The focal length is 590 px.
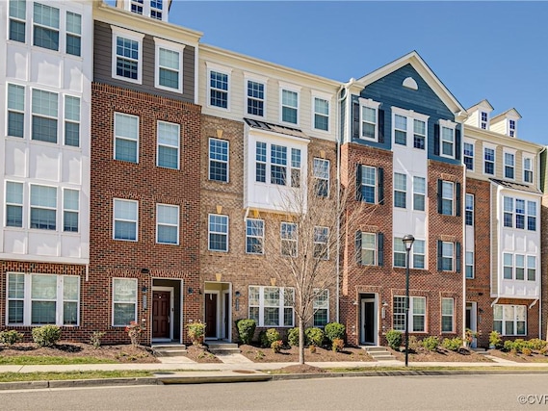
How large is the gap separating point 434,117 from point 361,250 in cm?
879

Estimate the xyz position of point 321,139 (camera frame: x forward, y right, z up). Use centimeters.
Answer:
(2830, 224, 316)

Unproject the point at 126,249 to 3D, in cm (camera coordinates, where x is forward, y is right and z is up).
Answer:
(2234, -554, -167)

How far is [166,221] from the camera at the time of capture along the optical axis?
2339cm

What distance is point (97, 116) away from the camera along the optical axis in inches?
869

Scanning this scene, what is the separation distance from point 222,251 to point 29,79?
10040 millimetres

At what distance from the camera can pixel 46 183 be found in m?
20.7

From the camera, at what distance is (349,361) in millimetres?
24320

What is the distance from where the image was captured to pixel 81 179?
70.4 feet

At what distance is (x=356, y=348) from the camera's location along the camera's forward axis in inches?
1058

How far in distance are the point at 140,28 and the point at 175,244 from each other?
8636mm

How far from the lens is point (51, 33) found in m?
21.2

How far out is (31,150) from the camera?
20.5 meters

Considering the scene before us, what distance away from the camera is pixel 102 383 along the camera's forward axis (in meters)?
15.0

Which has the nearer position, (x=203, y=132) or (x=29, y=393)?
(x=29, y=393)

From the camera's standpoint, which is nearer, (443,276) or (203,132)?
(203,132)

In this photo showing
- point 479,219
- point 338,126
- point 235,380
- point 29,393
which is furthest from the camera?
point 479,219

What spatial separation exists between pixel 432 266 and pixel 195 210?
13.5 m

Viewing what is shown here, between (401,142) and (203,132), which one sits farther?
(401,142)

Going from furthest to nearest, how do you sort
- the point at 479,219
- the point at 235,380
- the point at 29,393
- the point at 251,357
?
1. the point at 479,219
2. the point at 251,357
3. the point at 235,380
4. the point at 29,393

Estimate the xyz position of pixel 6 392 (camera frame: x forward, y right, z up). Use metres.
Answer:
(13.30, -6.01, -4.19)

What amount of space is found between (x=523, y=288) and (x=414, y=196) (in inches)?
399

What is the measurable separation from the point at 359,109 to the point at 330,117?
58.3 inches
